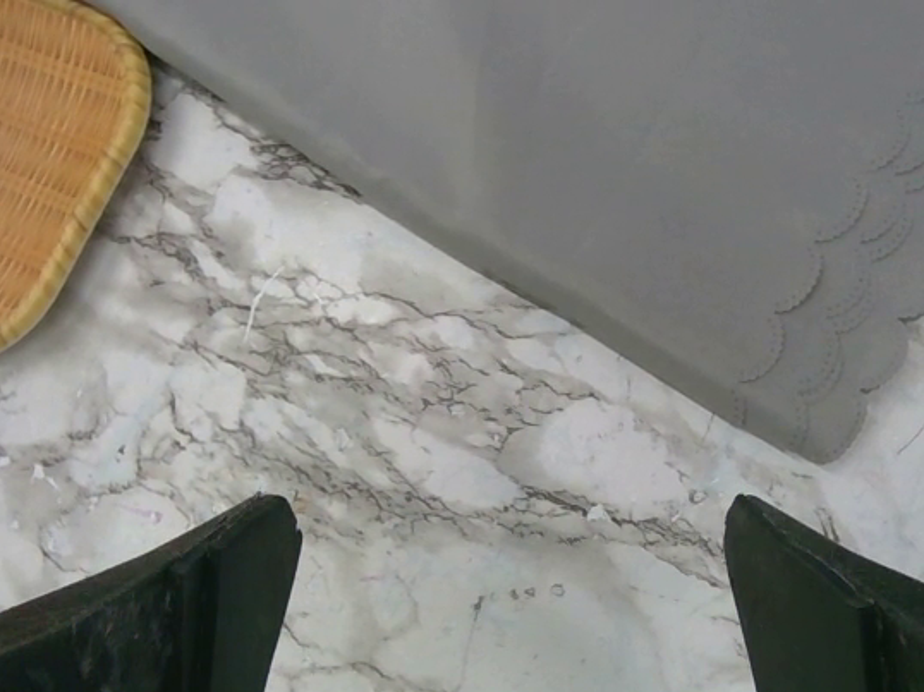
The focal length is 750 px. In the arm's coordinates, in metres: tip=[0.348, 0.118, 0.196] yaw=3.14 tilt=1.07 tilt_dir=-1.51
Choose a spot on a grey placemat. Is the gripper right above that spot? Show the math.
Grey placemat: pixel (698, 163)
Spot straight below the gripper: (579, 540)
Offset right in the picture ≈ 0.059 m
Offset up in the picture ≈ 0.162 m
Picture right, in the arm's axes = (cos(yaw), sin(yaw)) = (cos(3.14), sin(3.14)) = (-1.000, 0.002)
Picture up, in the arm's axes = (-sin(yaw), cos(yaw)) = (-0.002, -1.000)
Move = offset right × picture right + offset up × picture up = 0.059 × (-1.000, 0.002) + 0.162 × (-0.002, -1.000) = (-0.059, -0.162) m
Goal = tip + move = (0.348, 0.118) + (-0.059, -0.162) = (0.289, -0.044) m
Distance to move = √((-0.059)² + (-0.162)²) = 0.172 m
Lined up (within 0.02 m)? 0.172 ≥ 0.02, so no
